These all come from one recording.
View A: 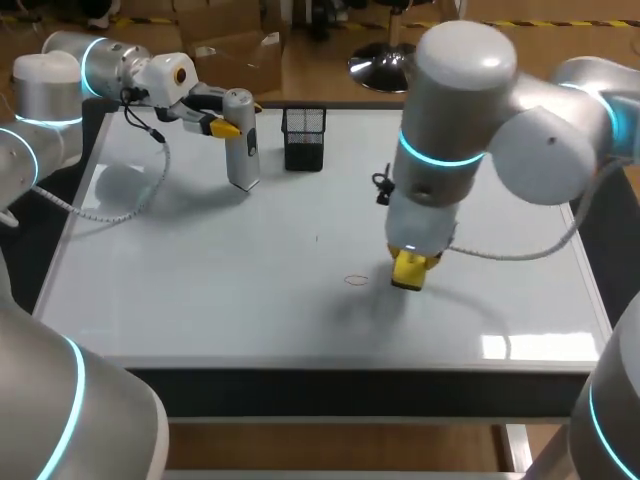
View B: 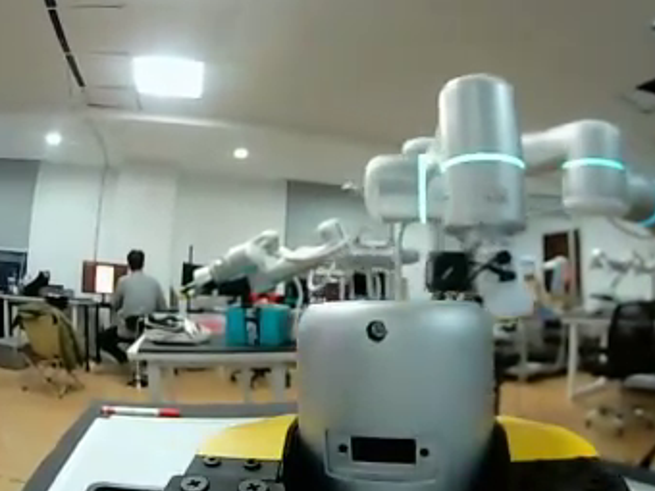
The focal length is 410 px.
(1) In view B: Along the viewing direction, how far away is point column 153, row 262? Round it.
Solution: The depth is 15 feet.
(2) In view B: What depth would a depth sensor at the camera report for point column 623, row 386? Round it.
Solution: Roughly 9 feet.
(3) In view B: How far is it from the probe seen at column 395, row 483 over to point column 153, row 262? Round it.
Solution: Around 17 feet, point to point.
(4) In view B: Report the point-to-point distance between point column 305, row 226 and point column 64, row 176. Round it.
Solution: Roughly 11 feet.
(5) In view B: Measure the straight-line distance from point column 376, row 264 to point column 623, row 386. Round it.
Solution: They're about 9 feet apart.
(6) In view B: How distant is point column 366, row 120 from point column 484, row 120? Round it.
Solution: Somewhere around 12 feet.
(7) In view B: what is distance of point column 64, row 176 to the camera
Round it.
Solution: Close to 14 feet.
